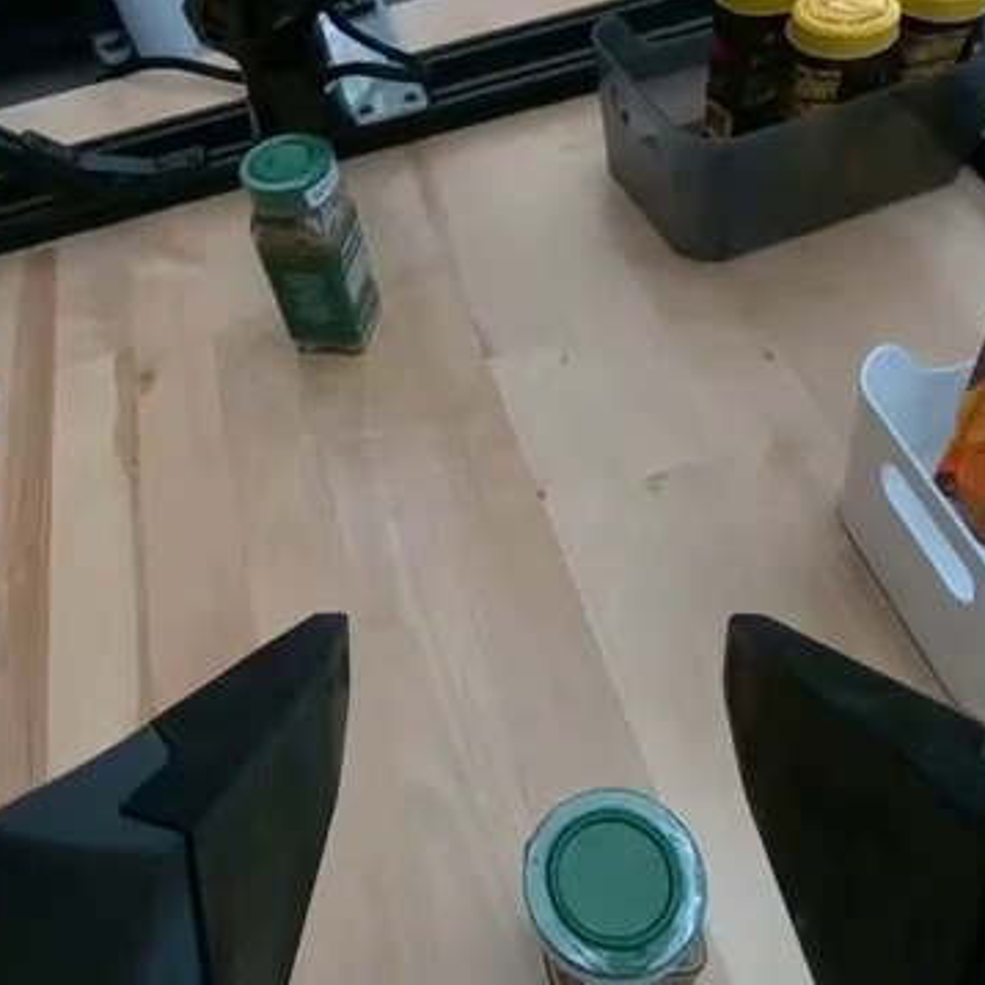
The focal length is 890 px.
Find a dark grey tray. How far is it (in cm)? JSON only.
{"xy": [744, 191], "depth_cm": 44.7}
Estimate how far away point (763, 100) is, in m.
0.470
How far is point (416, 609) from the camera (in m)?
0.389
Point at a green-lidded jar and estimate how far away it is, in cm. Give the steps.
Location: (609, 859)
Edge pixels: (524, 887), (705, 887)
Size in pixels = 705 - 524 = 181 px
Actual size ≈ 4.4 cm
Distance = focal length * actual size / size in pixels = 890 * 4.4 / 181 = 21.6 cm
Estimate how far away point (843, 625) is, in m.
0.358
